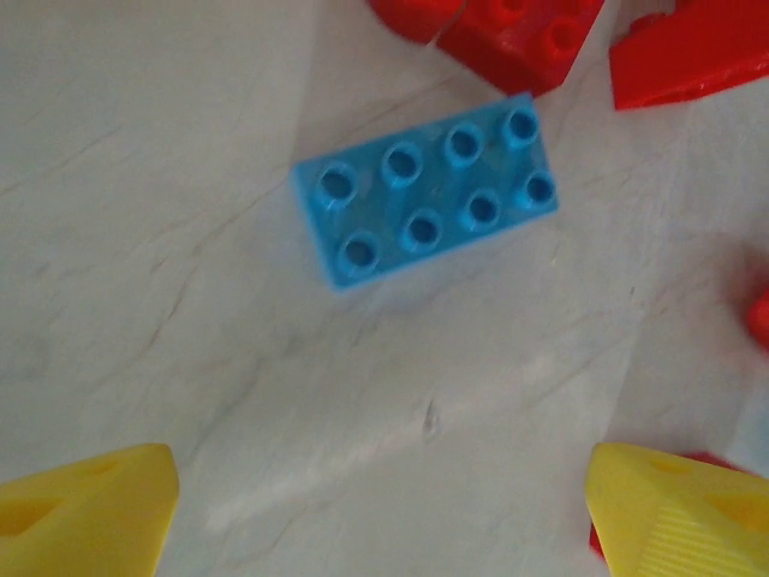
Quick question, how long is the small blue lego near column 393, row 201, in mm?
62

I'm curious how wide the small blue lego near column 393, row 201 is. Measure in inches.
1.2

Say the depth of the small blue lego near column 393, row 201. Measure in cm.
11.1

